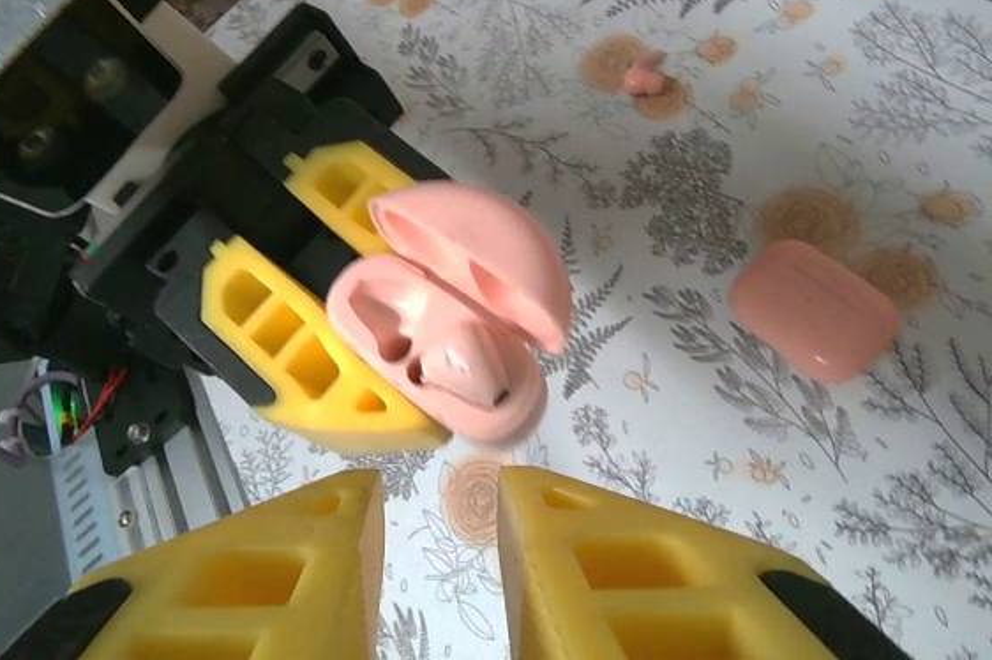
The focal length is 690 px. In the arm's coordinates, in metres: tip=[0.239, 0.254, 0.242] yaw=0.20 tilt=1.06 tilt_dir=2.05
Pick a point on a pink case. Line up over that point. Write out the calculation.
Pink case: at (445, 316)
Where the gripper would land: (693, 600)
Offset right in the image ≈ -0.008 m
Offset up in the image ≈ 0.037 m
Image right, in the arm's axes = (cos(yaw), sin(yaw)) = (cos(0.20), sin(0.20)) = (0.980, 0.199)
Image up, in the arm's axes = (-sin(yaw), cos(yaw)) = (-0.199, 0.980)
Move = offset right × image right + offset up × image up = -0.008 × (0.980, 0.199) + 0.037 × (-0.199, 0.980) = (-0.015, 0.035) m
Goal = tip + move = (0.239, 0.254) + (-0.015, 0.035) = (0.224, 0.289) m
Length of the move = √((-0.015)² + 0.035²) = 0.038 m
Lined up before the move (within 0.02 m)? 0.038 ≥ 0.02, so no
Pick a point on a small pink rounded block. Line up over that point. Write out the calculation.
Small pink rounded block: at (828, 323)
Where the gripper would land: (693, 600)
Offset right in the image ≈ 0.074 m
Offset up in the image ≈ 0.093 m
Image right, in the arm's axes = (cos(yaw), sin(yaw)) = (cos(0.20), sin(0.20)) = (0.980, 0.199)
Image up, in the arm's axes = (-sin(yaw), cos(yaw)) = (-0.199, 0.980)
Move = offset right × image right + offset up × image up = 0.074 × (0.980, 0.199) + 0.093 × (-0.199, 0.980) = (0.054, 0.106) m
Goal = tip + move = (0.239, 0.254) + (0.054, 0.106) = (0.293, 0.360) m
Length of the move = √(0.054² + 0.106²) = 0.119 m
Lined up before the move (within 0.02 m)? 0.119 ≥ 0.02, so no
